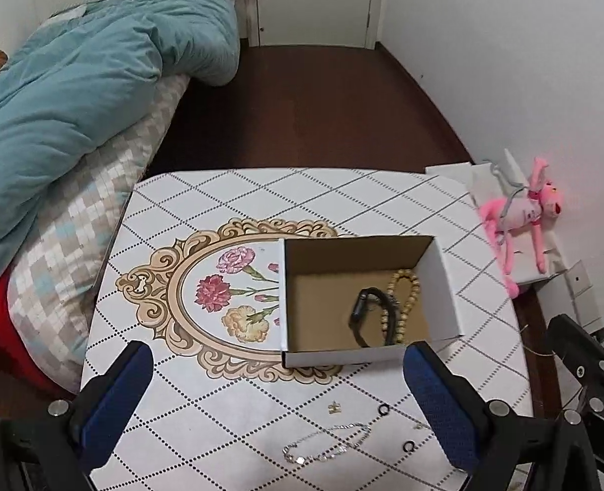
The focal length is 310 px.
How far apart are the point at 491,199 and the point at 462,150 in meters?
0.472

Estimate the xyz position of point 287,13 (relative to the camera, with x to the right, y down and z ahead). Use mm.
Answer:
(-64, -1615, 1670)

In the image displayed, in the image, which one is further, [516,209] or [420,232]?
[516,209]

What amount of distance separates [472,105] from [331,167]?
0.677 meters

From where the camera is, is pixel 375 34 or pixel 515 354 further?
pixel 375 34

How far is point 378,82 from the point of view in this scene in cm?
159.5

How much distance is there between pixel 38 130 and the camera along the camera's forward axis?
0.983ft

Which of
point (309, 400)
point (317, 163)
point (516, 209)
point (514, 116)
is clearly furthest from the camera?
point (317, 163)

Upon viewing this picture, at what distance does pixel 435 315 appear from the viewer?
0.318m

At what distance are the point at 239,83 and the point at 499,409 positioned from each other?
5.801ft

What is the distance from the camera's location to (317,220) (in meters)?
0.419

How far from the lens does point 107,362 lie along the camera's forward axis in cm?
28.7

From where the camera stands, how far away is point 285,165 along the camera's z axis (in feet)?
3.694

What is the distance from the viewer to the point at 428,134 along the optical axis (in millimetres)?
1322

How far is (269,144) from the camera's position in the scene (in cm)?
119.6

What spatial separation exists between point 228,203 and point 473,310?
37.1 cm

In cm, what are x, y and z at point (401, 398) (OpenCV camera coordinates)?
(11.2, 16.5, 29.2)

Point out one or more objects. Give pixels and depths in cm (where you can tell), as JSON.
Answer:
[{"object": "beige bead bracelet", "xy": [405, 284]}, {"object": "teal duvet", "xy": [40, 115], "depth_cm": 30.1}, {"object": "open cardboard box", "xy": [443, 294], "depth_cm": 30.4}, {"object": "black watch", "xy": [361, 313], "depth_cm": 31.4}, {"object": "thin silver chain", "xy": [323, 448]}]
